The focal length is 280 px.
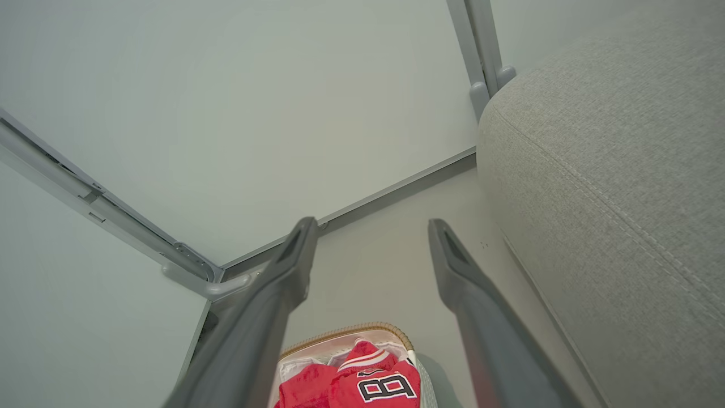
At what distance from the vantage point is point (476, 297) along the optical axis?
0.244ft

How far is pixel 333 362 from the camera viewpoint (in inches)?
19.18

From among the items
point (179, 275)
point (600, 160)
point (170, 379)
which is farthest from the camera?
point (179, 275)

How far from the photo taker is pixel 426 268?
0.636 m

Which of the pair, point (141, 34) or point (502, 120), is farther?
point (141, 34)

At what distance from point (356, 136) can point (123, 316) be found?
2.266 ft

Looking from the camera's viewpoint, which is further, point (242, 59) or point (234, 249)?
point (234, 249)

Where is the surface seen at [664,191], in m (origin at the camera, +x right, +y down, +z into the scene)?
(0.211, -0.008, 0.186)

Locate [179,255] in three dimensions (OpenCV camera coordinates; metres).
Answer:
(-0.567, 0.165, 0.864)

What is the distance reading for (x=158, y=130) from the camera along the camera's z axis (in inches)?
25.46

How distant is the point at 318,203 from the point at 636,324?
710 mm

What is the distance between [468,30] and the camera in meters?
0.569

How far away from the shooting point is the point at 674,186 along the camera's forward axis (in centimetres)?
18.2

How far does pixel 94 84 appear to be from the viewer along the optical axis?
1.862ft

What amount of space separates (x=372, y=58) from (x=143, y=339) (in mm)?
832

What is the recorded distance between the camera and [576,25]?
57.0 centimetres

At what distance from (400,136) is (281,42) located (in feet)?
1.095

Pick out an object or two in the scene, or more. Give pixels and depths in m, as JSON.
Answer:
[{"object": "clothing", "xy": [357, 385], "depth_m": 0.344}]
